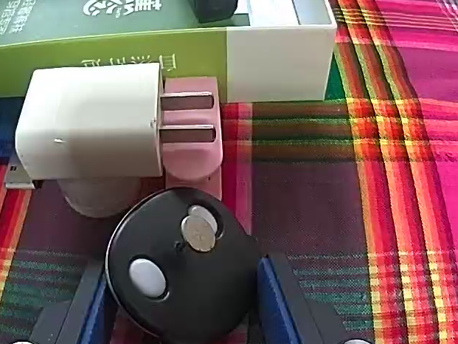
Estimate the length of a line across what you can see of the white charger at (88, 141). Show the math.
Real span: about 5.5 cm
Edges: (15, 145), (215, 135)
Span in the image = sqrt((215 - 15)^2 + (145 - 135)^2) = 200 px
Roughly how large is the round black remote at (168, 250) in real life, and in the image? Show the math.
Real span: about 3.9 cm
Edges: (131, 210), (237, 326)
Span in the image = sqrt((237 - 131)^2 + (326 - 210)^2) = 157 px
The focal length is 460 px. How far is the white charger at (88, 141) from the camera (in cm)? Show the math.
Distance = focal length * real span / span in the image = 460 * 5.5 / 200 = 12.7 cm
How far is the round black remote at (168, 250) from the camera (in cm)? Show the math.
Distance = focal length * real span / span in the image = 460 * 3.9 / 157 = 11.4 cm
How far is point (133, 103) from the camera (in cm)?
12.1
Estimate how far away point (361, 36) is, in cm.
18.7
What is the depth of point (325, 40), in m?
0.143
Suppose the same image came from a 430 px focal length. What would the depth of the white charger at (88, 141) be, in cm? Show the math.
Distance = focal length * real span / span in the image = 430 * 5.5 / 200 = 11.8 cm
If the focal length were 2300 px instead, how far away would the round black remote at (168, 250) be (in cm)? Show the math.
Distance = focal length * real span / span in the image = 2300 * 3.9 / 157 = 57.1 cm
